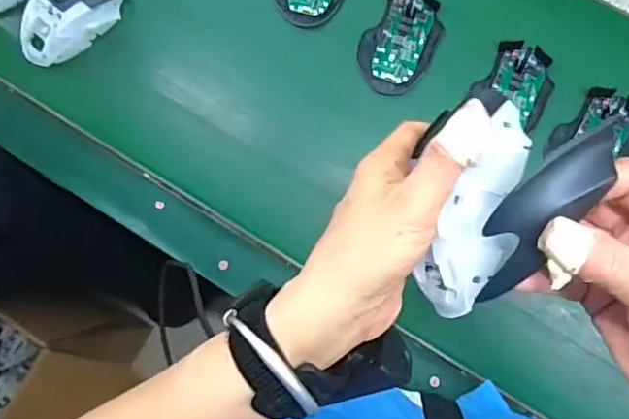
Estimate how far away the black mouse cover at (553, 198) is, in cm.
25.5
